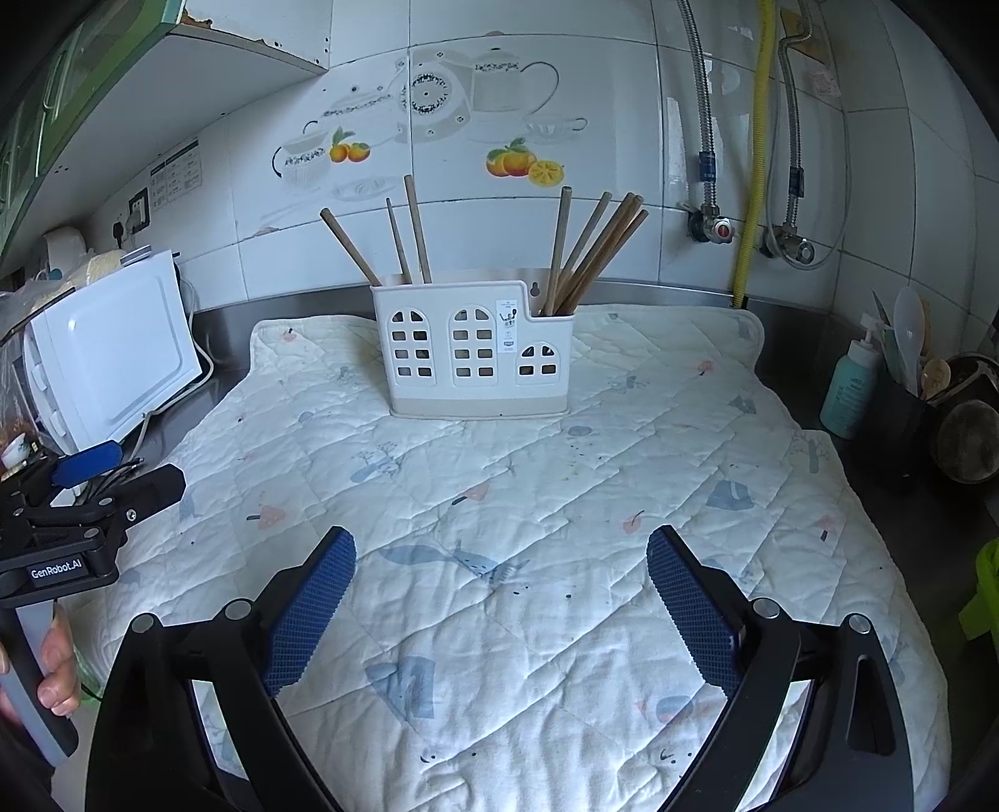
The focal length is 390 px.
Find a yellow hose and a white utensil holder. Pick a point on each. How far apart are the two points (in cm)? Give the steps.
Yellow hose: at (761, 190), depth ≈ 34.2 cm
White utensil holder: at (456, 359), depth ≈ 36.5 cm
Offset in the image plane ≈ 45.4 cm
Depth offset = 36.5 - 34.2 = 2.3 cm
Distance = √(offset in the image plane² + depth offset²) = √(45.4² + 2.3²) = 45.5 cm
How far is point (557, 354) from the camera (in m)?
0.37
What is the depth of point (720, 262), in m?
0.44
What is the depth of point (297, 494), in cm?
30.0
